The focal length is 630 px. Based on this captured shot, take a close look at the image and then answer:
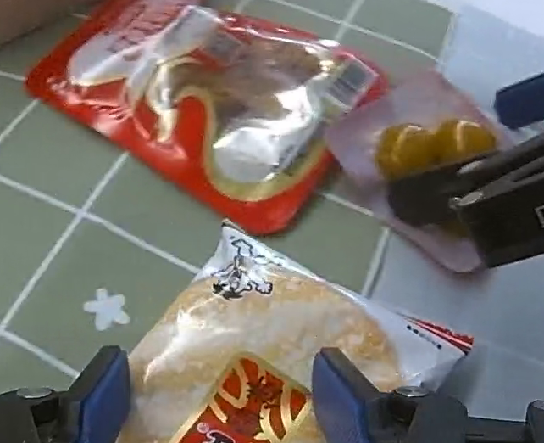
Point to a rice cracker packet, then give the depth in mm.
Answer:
(258, 406), 141 mm

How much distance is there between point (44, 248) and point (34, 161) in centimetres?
3.9

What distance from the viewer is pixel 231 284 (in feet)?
0.503

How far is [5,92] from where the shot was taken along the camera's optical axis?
24.0 cm

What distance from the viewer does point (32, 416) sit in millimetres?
94

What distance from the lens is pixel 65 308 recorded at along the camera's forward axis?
0.187 meters

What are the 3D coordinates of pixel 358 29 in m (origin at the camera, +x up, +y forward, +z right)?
(0.090, 0.289, 0.042)

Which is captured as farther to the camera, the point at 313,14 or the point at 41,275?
the point at 313,14

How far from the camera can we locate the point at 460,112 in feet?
0.841

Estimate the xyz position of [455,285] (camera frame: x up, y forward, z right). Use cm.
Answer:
(-2.2, 21.3, 6.4)

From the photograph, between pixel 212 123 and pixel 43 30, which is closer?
pixel 212 123

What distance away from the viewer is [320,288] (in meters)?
0.156

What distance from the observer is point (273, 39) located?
250mm

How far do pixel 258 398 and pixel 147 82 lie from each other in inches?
5.45

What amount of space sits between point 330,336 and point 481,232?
0.151 feet

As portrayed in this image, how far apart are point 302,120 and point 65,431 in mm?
166

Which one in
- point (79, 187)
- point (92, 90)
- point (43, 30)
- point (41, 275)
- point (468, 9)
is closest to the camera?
point (41, 275)

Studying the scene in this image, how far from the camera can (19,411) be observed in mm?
90
